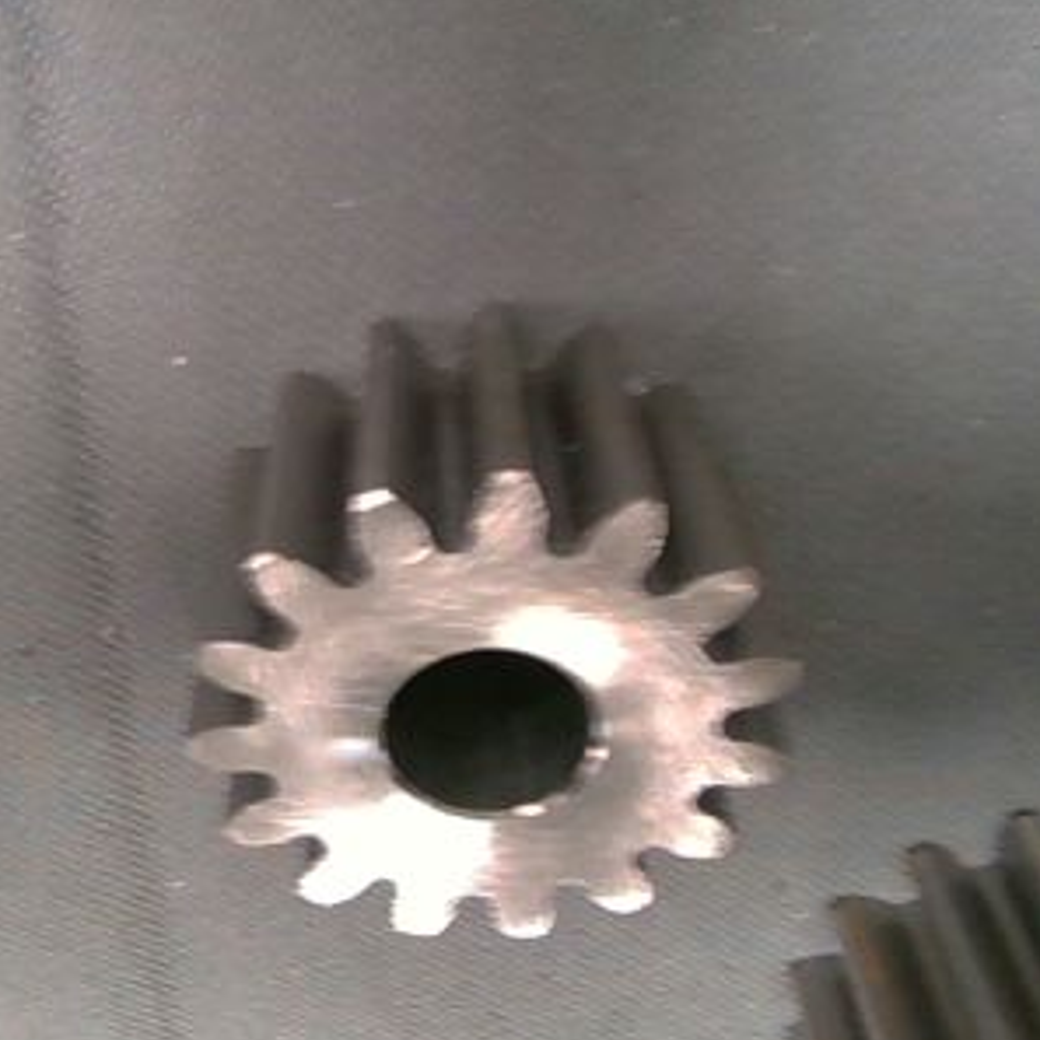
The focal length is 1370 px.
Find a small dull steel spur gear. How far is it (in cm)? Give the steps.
Location: (495, 565)
Endpoints: (252, 593), (796, 673)
Size in pixels = sqrt((796 - 252)**2 + (673 - 593)**2) = 550 px
True size ~ 3.5 cm
Depth = focal length * true size / size in pixels = 1370 * 3.5 / 550 = 8.7 cm
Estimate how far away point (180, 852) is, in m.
0.131
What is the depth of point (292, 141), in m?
0.095
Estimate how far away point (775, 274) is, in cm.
10.1
